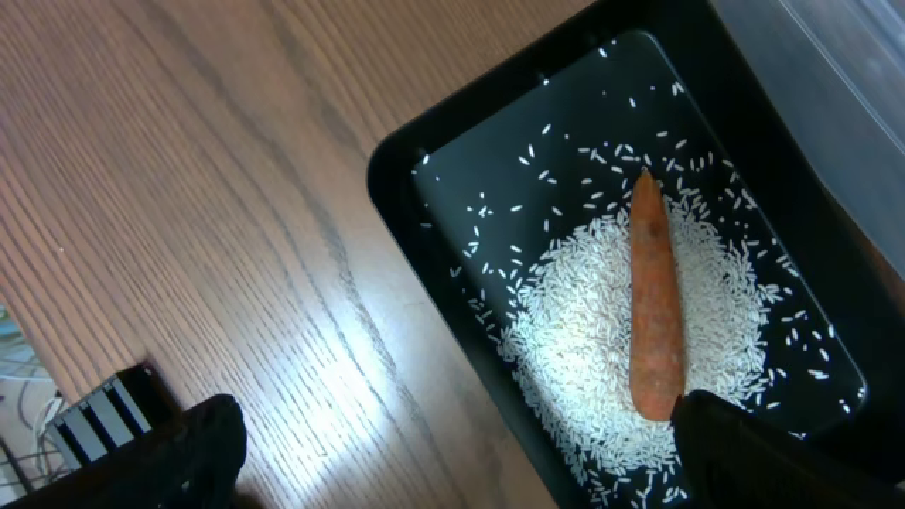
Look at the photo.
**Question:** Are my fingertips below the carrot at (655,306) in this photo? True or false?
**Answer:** True.

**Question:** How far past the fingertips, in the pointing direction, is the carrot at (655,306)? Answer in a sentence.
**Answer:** The approach-axis offset between the TCP and the carrot at (655,306) is 129 millimetres.

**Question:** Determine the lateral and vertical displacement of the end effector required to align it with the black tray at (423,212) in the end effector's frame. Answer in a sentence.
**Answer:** Aligning the claw with the black tray at (423,212) in the gripper's own frame takes 18 millimetres to the left and 22 millimetres down.

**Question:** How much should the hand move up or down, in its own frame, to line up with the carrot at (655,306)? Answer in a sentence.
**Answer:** The up/down move of the end effector in its own frame that lines it up with the carrot at (655,306) is 54 millimetres down.

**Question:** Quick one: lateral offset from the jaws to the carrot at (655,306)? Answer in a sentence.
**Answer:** The left/right gap between the gripper fingers and the carrot at (655,306) measures 103 millimetres to the right.

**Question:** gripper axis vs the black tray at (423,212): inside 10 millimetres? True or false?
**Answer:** false

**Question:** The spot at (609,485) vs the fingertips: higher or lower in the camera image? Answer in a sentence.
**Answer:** In the camera image, the spot at (609,485) appears lower than the fingertips.

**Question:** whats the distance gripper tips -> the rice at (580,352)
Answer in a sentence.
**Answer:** The Euclidean distance from the gripper fingertips to the rice at (580,352) is 179 millimetres.

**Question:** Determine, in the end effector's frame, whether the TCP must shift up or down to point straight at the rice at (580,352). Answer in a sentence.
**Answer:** In the gripper frame, pointing straight at the rice at (580,352) requires the gripper to move down.

